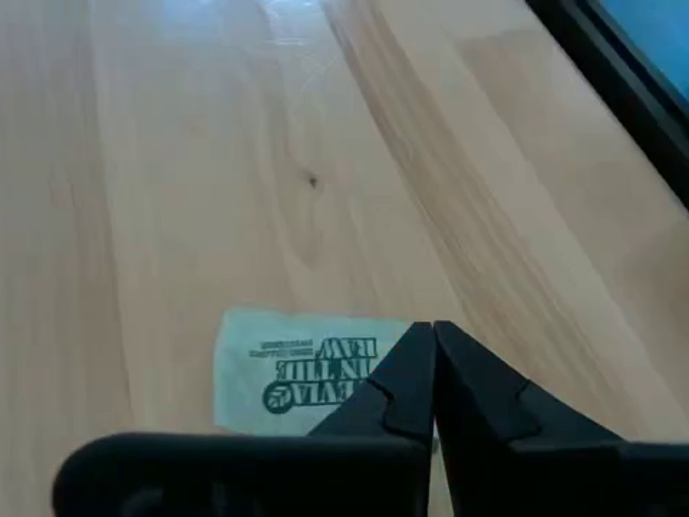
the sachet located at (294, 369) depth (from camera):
12.9 centimetres
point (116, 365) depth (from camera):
13.0 centimetres
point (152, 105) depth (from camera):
17.7 centimetres
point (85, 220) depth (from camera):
15.2 centimetres
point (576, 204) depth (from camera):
15.7 centimetres
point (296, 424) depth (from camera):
12.2 centimetres
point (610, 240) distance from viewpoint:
15.1 centimetres
